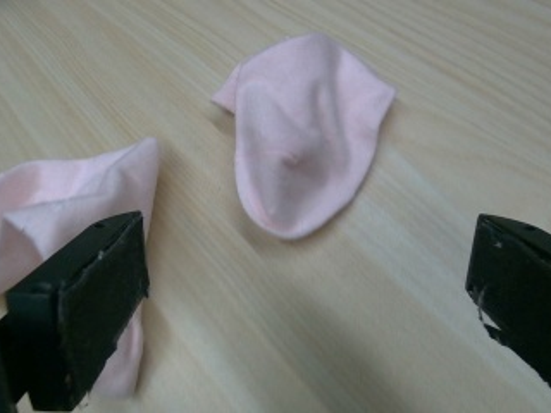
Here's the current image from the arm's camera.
Query: Could you tell me the width of the pink cloth at (305, 97)?
Result: 83 mm
Query: Compute the depth of the pink cloth at (305, 97) in camera coordinates.
Result: 163 mm
